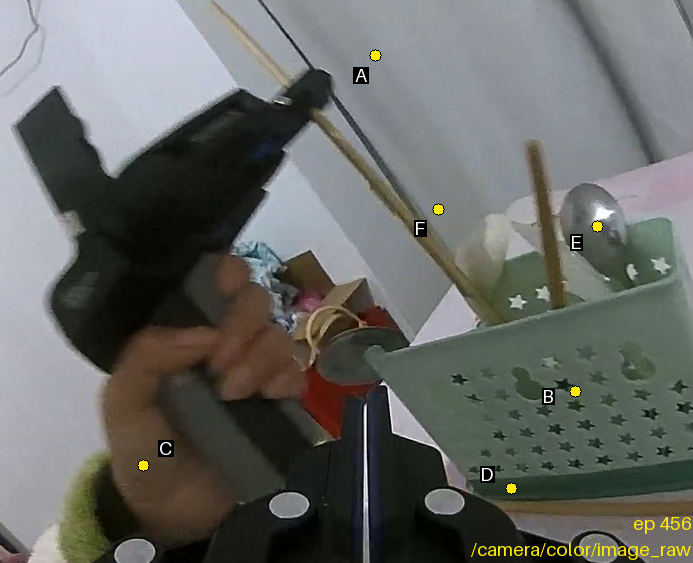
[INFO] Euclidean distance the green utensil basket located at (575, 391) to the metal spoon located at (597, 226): 8.3 centimetres.
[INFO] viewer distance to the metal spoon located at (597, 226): 22.6 centimetres.
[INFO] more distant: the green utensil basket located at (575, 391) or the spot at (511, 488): The spot at (511, 488).
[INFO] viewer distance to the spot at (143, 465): 18.0 centimetres.
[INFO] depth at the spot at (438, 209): 151.7 centimetres.
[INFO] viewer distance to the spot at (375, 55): 126.3 centimetres.
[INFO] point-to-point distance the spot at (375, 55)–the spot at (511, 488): 123.4 centimetres.
